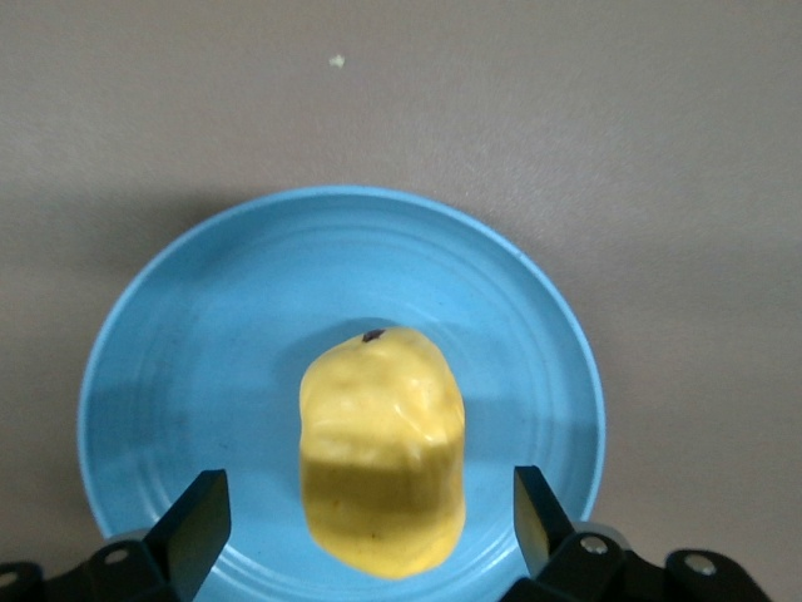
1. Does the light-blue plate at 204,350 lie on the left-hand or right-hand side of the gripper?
Looks like left.
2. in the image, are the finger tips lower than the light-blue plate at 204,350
Yes.
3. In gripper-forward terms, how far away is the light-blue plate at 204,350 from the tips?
Around 27 mm to go.
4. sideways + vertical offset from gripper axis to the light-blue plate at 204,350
It's 65 mm to the left and 39 mm up.
